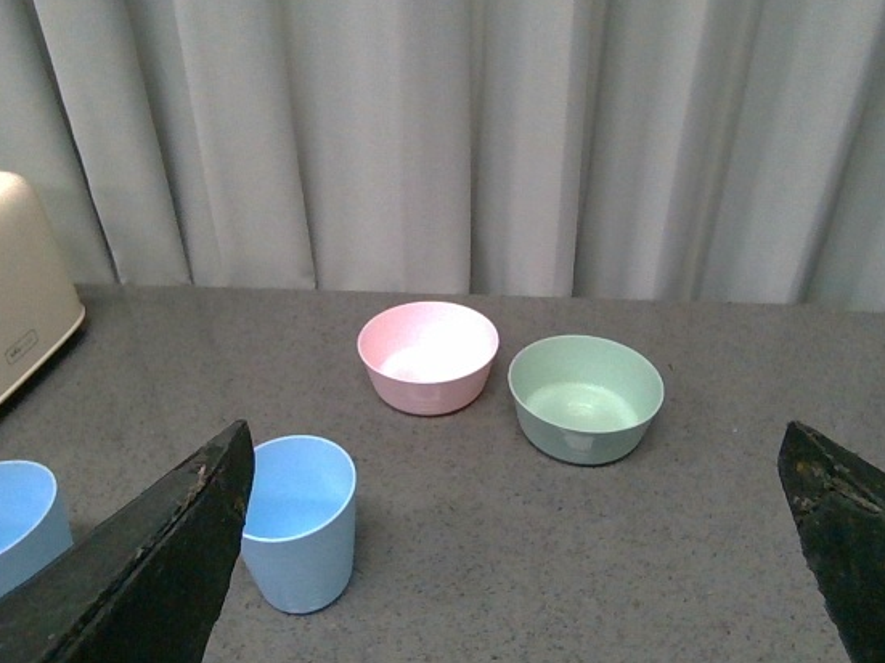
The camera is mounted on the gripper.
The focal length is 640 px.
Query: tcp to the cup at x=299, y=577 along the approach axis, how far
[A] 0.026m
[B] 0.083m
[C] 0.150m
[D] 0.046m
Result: [C] 0.150m
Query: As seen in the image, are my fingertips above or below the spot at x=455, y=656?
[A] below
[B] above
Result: [B] above
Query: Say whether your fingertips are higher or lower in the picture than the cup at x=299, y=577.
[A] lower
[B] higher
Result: [B] higher
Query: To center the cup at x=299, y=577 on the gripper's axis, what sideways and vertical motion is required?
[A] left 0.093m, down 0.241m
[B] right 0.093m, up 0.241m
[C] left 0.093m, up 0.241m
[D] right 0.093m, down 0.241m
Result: [A] left 0.093m, down 0.241m
